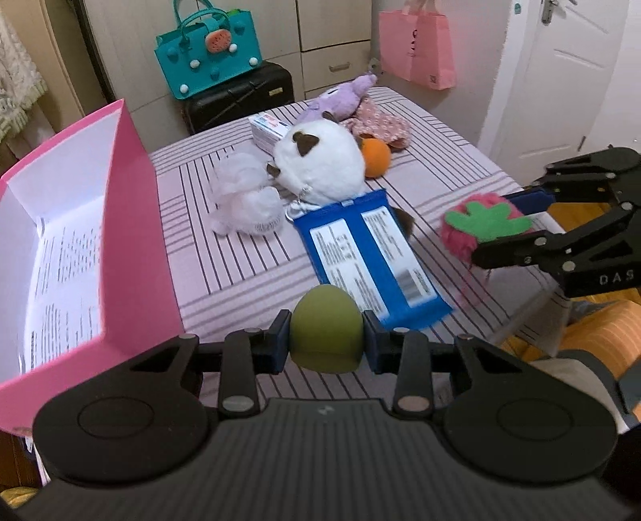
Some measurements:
The green sponge @ [327, 335] appears at a camera distance of 5.3 in.
From the look of it, the wipes pack @ [367, 257] is 8.8 in from the camera.
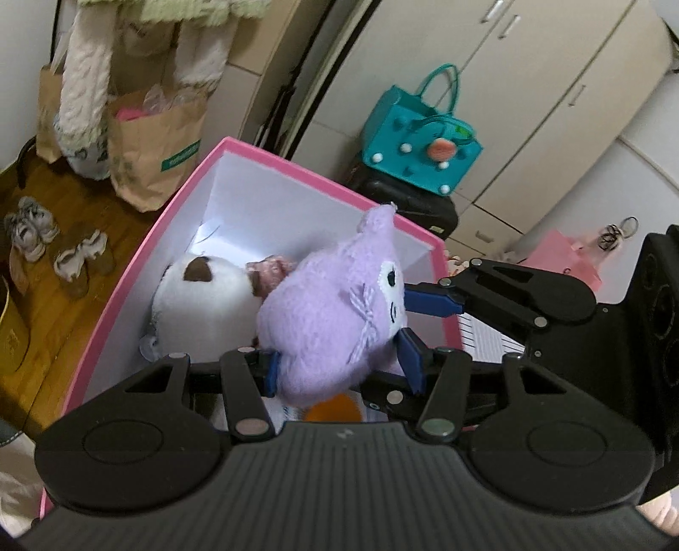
The purple plush @ [335, 322] appears at a camera distance of 5.2 in.
From the look of it, the pink knitted toy @ [272, 271] is 8.9 in from the camera.
